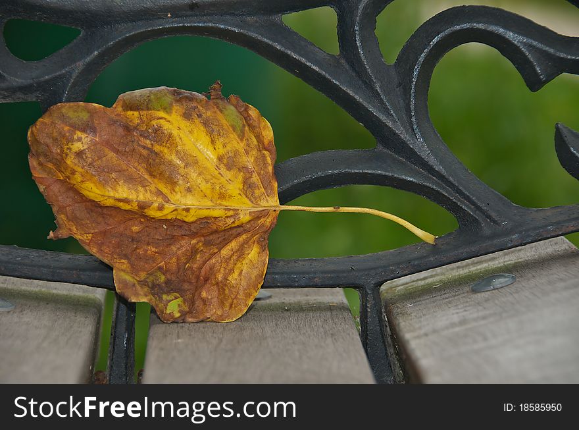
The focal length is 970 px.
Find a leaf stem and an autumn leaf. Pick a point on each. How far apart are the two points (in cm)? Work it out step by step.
Leaf stem: at (363, 210), depth ≈ 29.7 cm
Autumn leaf: at (166, 194), depth ≈ 27.4 cm
Difference across the image ≈ 5.7 cm
Depth difference = 29.7 - 27.4 = 2.3 cm
Distance = √(difference across the image² + depth difference²) = √(5.7² + 2.3²) = 6.1 cm
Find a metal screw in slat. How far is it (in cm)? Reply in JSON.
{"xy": [493, 282], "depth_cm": 29.1}
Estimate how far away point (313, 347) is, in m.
0.266
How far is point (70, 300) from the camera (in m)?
0.299
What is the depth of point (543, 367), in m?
0.241
